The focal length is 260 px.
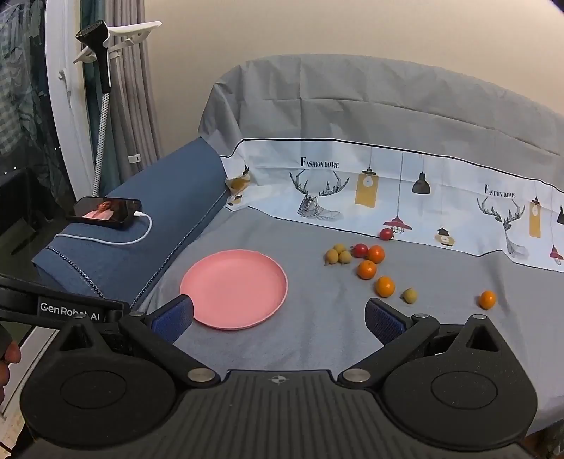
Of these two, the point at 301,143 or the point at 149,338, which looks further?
the point at 301,143

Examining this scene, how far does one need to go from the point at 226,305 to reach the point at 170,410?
0.421 metres

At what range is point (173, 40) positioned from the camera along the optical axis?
0.795 m

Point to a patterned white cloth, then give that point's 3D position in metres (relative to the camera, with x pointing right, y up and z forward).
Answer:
[388,191], at (0.317, 0.134, 0.720)

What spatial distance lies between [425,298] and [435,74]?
2.111 feet

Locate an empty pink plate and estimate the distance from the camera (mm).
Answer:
[234, 288], 484 mm

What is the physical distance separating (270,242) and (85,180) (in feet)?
3.160

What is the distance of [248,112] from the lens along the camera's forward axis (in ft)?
2.393

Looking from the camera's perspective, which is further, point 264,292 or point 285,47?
point 285,47

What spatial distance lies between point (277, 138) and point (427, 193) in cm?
47.1

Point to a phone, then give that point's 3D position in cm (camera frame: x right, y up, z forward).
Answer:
(106, 211), at (-31.6, 4.7, 40.5)

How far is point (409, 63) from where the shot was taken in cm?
59.4

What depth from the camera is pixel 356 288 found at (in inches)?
19.31

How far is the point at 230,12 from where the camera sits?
0.692 m

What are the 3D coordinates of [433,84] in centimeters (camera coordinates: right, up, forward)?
(45.5, 45.3, 58.8)

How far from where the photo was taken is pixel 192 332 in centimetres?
40.3

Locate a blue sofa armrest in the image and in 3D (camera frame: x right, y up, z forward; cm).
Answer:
(141, 230), at (-24.4, 1.2, 42.1)

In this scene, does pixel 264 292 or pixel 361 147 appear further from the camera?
pixel 361 147

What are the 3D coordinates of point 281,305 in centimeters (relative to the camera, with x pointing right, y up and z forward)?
(0.3, -12.2, 46.0)

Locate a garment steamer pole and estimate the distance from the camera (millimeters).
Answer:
(103, 111), 645 millimeters

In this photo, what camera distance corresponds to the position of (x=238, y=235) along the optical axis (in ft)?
2.030

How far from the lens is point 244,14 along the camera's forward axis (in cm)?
68.7
